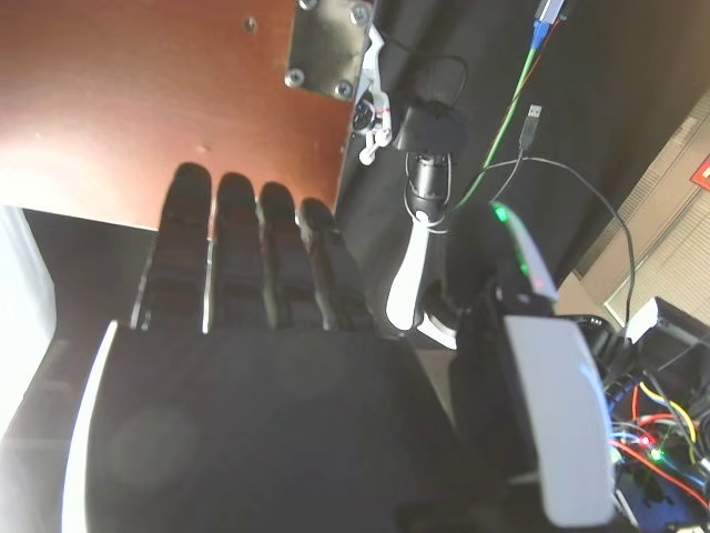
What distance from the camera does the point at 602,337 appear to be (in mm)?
438

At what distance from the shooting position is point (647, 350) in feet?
1.26

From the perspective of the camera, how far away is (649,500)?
26.7 cm

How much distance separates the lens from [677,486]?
0.27 meters
